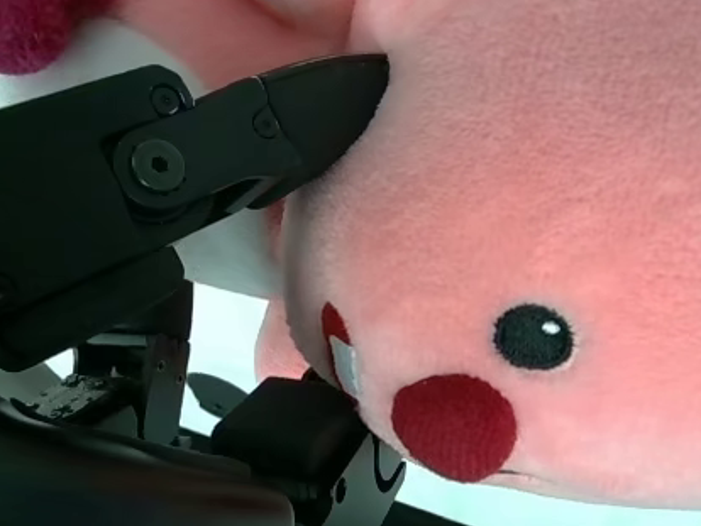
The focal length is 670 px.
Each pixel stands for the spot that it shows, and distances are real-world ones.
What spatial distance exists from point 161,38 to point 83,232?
42mm

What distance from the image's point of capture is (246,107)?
0.08m

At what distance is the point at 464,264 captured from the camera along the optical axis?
8.7 cm

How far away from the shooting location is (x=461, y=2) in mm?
85

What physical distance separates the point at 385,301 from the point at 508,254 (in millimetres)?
19

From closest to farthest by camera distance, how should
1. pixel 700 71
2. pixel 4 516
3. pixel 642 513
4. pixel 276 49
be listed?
1. pixel 4 516
2. pixel 700 71
3. pixel 276 49
4. pixel 642 513

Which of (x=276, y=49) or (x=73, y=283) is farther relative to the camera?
(x=276, y=49)

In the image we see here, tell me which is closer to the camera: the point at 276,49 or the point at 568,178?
the point at 568,178

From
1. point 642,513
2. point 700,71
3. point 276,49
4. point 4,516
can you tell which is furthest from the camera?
point 642,513

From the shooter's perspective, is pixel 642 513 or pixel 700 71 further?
pixel 642 513

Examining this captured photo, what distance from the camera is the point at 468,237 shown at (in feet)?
0.28

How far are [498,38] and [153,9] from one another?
52 millimetres

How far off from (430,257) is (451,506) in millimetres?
343

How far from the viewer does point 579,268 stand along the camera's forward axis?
8.2cm

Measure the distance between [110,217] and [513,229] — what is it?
1.88 inches

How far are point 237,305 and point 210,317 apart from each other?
0.092 ft

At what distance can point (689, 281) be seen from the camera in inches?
3.11

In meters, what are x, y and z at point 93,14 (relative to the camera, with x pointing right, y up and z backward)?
(-0.038, 0.037, -0.100)

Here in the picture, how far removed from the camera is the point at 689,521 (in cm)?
29.2

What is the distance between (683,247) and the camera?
0.08m

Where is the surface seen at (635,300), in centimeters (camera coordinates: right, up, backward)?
(3.4, -0.5, -8.2)

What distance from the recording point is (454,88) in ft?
0.28

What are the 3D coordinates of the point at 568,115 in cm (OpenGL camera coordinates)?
(2.5, 1.7, -8.0)
